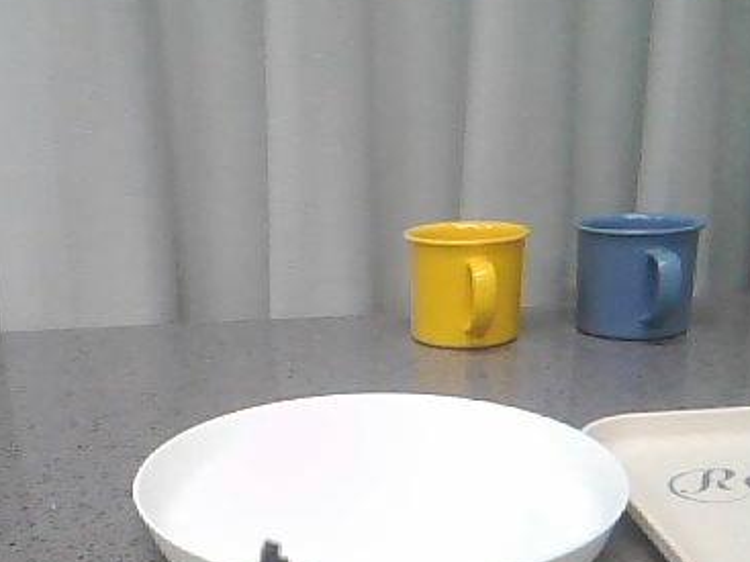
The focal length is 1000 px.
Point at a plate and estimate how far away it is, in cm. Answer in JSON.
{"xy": [430, 509], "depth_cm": 39.9}
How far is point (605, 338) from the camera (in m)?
0.624
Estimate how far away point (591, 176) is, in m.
0.705
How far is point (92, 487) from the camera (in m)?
0.442
